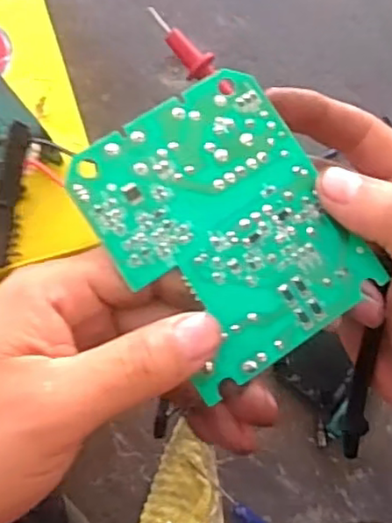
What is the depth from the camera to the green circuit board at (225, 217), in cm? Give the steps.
Edges: (144, 112), (300, 344)
Actual size across the line of sight ~ 10.2 cm
Apparent size = sqrt((300 - 144)**2 + (344 - 112)**2) = 280 px
Focal length ~ 640 px
Depth = focal length * actual size / apparent size = 640 * 10.2 / 280 = 23.3 cm
